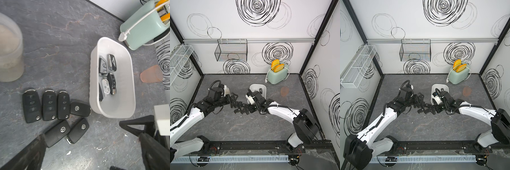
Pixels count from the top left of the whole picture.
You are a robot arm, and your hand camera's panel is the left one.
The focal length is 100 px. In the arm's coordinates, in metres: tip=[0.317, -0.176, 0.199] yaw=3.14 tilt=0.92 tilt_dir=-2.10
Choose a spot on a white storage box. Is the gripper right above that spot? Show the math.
White storage box: pixel (119, 104)
Spot straight below the gripper: (49, 123)
Gap right in the picture ≈ 0.246 m
Gap up in the picture ≈ 0.053 m
Picture right, in the arm's axes = (cos(yaw), sin(yaw)) = (cos(3.14), sin(3.14)) = (-1.000, 0.002)
Picture up, in the arm's axes = (-sin(yaw), cos(yaw)) = (-0.002, -1.000)
Move = gap right × picture right + gap up × picture up = 0.246 × (-1.000, 0.002) + 0.053 × (-0.002, -1.000) = (-0.246, -0.053) m
Goal = tip + move = (0.317, -0.176) + (-0.246, -0.053) = (0.071, -0.229) m
Distance to move = √((-0.246)² + (-0.053)²) = 0.252 m
Lined up (within 0.02 m)? 0.252 ≥ 0.02, so no
